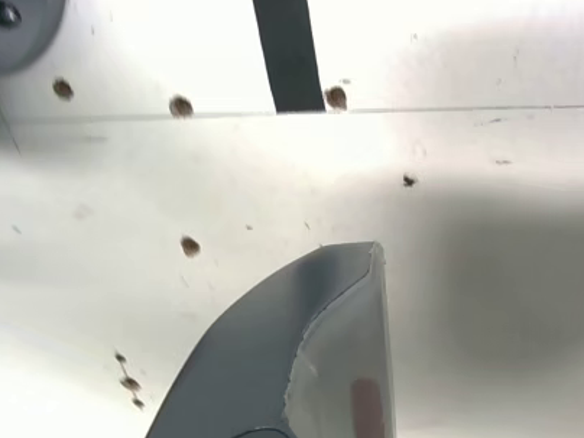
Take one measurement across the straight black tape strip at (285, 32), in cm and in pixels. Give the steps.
Physical span: about 1.9 cm
Opposite edges: (260, 36), (311, 28)
Span in pixels = sqrt((311 - 260)^2 + (36 - 28)^2) = 52 px
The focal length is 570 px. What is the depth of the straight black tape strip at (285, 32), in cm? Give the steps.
Distance from the camera = focal length * physical span / span in pixels = 570 * 1.9 / 52 = 20.8 cm
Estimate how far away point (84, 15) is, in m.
0.210
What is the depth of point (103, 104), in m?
0.231
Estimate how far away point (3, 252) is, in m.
0.290
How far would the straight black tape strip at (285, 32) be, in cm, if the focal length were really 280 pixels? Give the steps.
Distance from the camera = focal length * physical span / span in pixels = 280 * 1.9 / 52 = 10.2 cm
